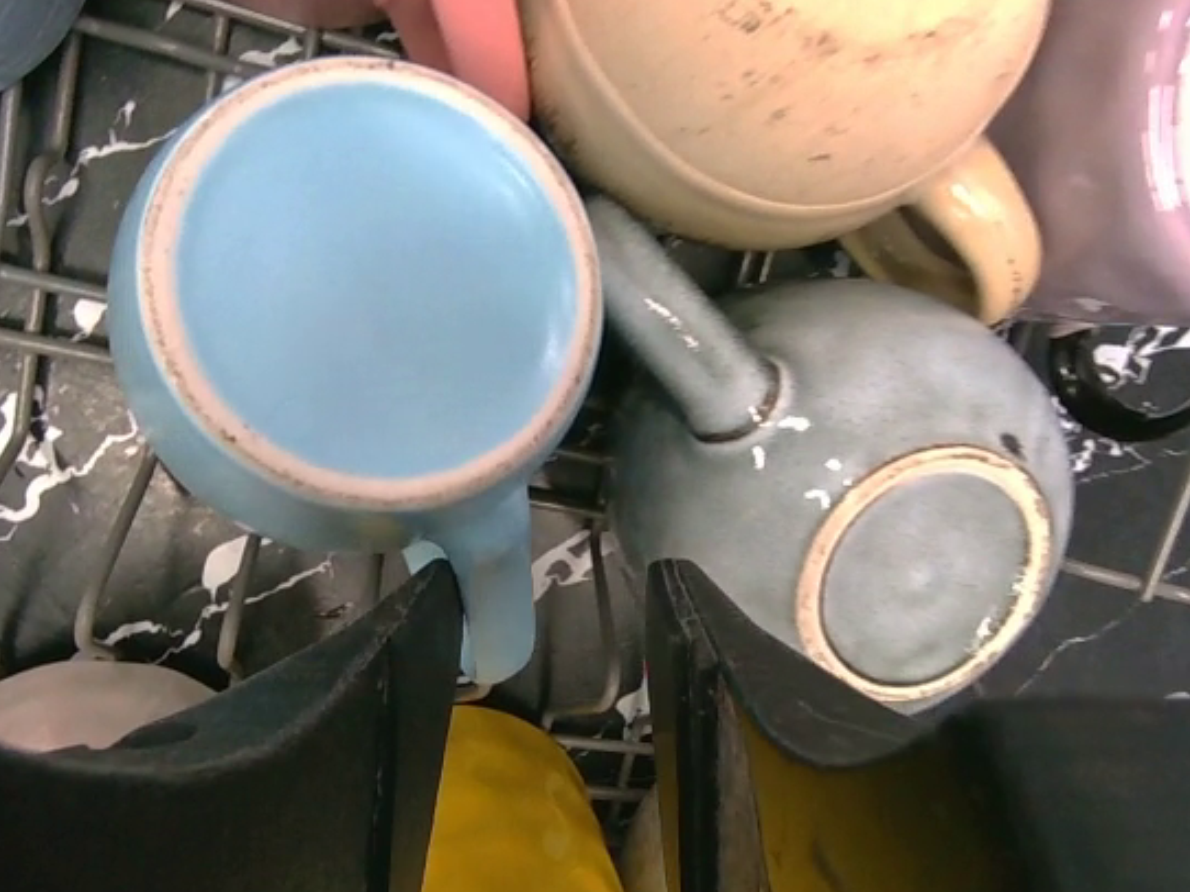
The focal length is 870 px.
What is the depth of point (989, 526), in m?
0.158
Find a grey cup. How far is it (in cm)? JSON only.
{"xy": [844, 447], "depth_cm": 14.9}
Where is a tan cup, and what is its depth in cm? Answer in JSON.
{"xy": [769, 95], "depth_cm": 13.4}
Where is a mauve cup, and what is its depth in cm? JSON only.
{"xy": [1151, 132], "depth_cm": 15.1}
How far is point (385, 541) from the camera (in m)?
0.124
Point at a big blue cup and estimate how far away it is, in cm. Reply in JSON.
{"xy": [354, 293], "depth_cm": 11.2}
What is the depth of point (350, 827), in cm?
7.2
